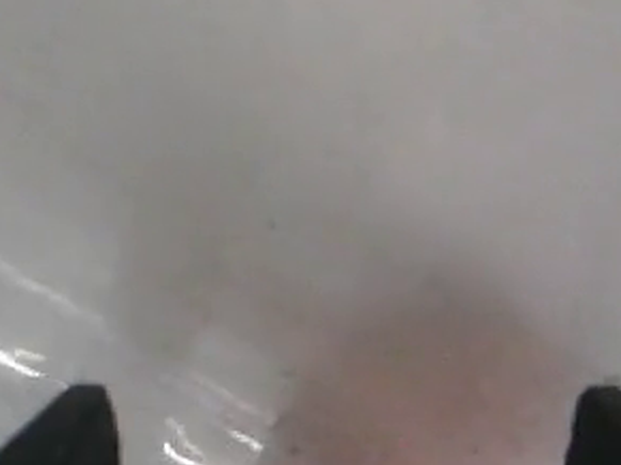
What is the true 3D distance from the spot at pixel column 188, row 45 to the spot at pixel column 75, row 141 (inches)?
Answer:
0.7 inches or so.
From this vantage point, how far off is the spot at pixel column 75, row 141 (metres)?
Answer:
The camera is 0.113 metres from the spot at pixel column 75, row 141.
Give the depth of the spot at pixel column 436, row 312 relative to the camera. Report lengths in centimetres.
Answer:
12.0 centimetres from the camera.
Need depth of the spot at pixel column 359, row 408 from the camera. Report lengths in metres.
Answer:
I'd estimate 0.131 metres.
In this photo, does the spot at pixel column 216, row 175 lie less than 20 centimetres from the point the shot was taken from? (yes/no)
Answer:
yes
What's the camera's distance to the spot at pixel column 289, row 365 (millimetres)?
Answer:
It's roughly 128 millimetres from the lens.
